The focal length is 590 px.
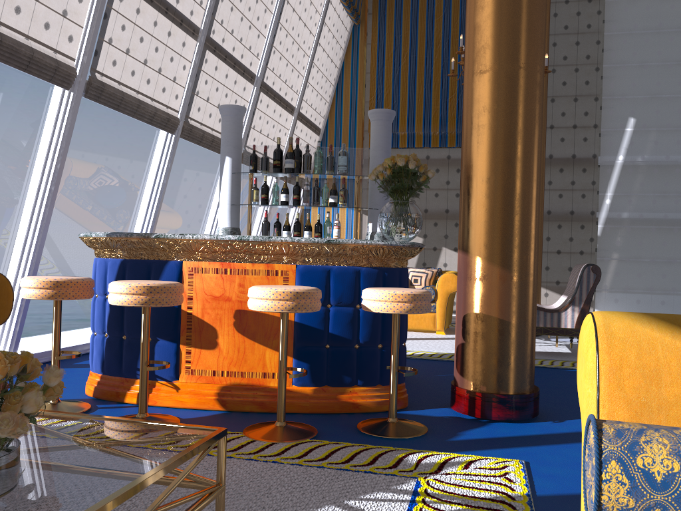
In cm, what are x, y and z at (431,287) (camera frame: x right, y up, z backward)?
(105, -34, -785)

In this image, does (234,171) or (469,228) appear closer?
(469,228)

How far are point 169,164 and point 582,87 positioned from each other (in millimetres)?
6733

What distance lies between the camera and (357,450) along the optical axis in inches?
114

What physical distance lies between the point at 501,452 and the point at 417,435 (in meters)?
0.45

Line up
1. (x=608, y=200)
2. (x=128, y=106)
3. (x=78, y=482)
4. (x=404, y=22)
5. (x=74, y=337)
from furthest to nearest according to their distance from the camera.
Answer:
(x=404, y=22) → (x=608, y=200) → (x=74, y=337) → (x=128, y=106) → (x=78, y=482)

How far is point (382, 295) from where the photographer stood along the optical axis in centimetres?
313

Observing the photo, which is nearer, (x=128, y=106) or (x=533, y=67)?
(x=533, y=67)

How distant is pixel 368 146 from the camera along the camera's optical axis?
400 inches

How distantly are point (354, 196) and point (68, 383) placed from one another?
2577 millimetres

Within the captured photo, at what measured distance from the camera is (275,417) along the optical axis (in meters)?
3.48

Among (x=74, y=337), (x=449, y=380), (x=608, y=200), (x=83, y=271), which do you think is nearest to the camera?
(x=449, y=380)

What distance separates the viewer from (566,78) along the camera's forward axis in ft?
31.1

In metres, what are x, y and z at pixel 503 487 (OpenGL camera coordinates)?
(0.63, -0.94, -2.46)

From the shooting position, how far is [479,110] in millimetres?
3599

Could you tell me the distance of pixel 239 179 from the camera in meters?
4.96

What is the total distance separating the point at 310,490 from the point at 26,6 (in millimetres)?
3628

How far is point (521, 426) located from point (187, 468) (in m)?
2.33

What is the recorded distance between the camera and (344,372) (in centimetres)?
361

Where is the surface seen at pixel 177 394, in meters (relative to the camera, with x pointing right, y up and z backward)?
(-1.07, -0.81, -3.60)

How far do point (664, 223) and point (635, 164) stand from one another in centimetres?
99

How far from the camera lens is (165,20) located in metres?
5.34

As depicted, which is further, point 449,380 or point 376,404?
point 449,380
